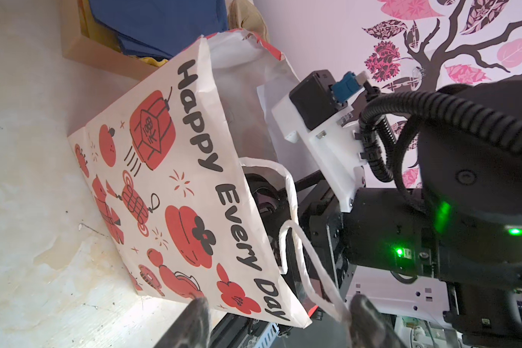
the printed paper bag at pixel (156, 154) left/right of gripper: Left.
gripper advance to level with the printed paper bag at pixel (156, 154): 11.5 centimeters.
